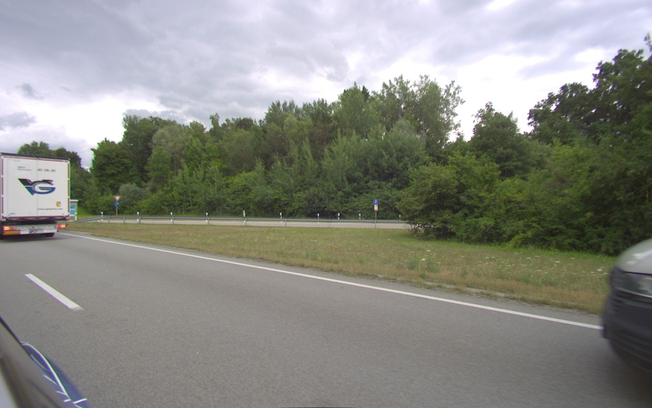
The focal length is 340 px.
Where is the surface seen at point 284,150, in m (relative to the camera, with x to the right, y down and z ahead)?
(-7.06, -9.91, 66.12)

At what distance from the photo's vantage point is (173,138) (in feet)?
256

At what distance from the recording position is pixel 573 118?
61822mm

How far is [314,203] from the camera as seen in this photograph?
4611 cm

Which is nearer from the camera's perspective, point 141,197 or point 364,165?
point 364,165

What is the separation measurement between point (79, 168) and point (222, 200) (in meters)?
41.3

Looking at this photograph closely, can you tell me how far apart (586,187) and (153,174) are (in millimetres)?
73044

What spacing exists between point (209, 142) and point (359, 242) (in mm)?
58330

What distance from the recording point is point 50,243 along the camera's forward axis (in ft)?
49.8

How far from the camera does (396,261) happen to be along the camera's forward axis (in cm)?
1186

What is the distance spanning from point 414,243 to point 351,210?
26167mm

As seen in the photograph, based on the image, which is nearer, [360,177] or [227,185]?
[360,177]

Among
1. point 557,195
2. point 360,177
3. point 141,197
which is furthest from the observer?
point 141,197

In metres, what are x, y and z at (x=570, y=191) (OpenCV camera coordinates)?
(10.80, -0.46, 14.67)

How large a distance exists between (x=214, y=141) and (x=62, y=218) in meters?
66.9

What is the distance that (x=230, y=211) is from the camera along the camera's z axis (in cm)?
5446

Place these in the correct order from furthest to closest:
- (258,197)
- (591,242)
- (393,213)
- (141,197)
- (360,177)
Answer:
1. (141,197)
2. (258,197)
3. (360,177)
4. (393,213)
5. (591,242)

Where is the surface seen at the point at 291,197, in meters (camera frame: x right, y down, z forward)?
(-4.39, -0.85, 51.23)

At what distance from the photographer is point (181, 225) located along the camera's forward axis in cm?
3589

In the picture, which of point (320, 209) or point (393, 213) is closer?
point (393, 213)

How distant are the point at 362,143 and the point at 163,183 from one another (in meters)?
45.2

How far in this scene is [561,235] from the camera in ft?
51.8

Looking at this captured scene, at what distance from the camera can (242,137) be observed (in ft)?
209
